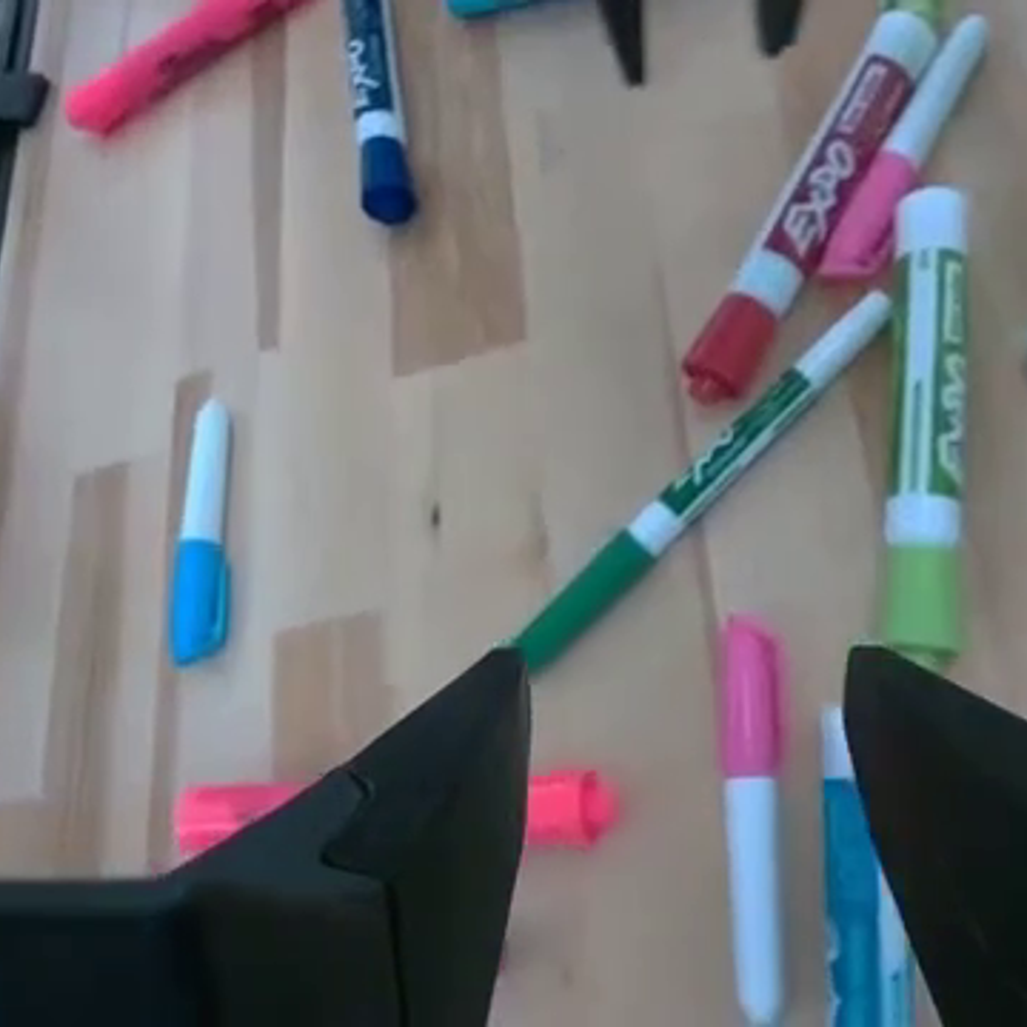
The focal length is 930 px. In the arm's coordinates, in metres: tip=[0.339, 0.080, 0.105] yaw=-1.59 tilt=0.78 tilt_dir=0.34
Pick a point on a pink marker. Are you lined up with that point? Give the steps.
Pink marker: at (746, 771)
Going straight down, the gripper lands at: (814, 773)
Error right in the picture ≈ -0.014 m
Error up in the picture ≈ 0.000 m
Picture right, in the arm's axes = (cos(yaw), sin(yaw)) = (cos(-1.59), sin(-1.59)) = (-0.019, -1.000)
Picture up, in the arm's axes = (-sin(yaw), cos(yaw)) = (1.000, -0.019)
Move = error right × picture right + error up × picture up = -0.014 × (-0.019, -1.000) + 0.000 × (1.000, -0.019) = (0.000, 0.014) m
Goal = tip + move = (0.339, 0.080) + (0.000, 0.014) = (0.339, 0.094) m
Distance to move = √(0.000² + 0.014²) = 0.014 m
Lined up (within 0.02 m)? 0.014 < 0.02, so yes
